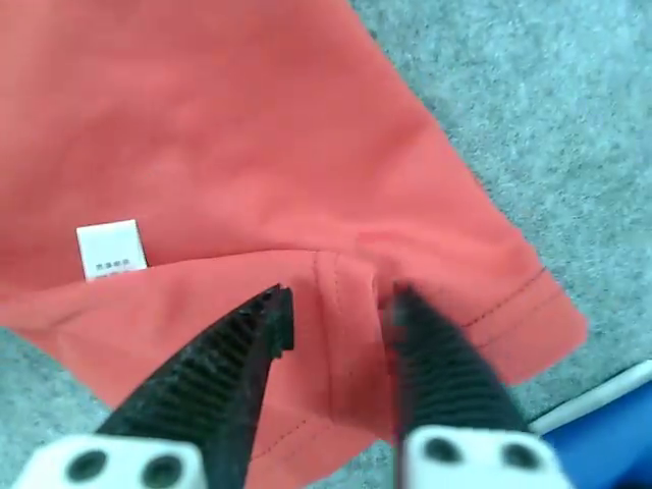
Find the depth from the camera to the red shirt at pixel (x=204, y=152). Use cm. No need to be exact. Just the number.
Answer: 14
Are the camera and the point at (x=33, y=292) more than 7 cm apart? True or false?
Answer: true
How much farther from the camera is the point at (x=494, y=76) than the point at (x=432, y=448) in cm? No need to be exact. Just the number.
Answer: 7
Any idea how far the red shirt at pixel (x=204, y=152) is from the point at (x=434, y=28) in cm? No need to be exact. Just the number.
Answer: 8
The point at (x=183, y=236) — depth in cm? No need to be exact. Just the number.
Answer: 15
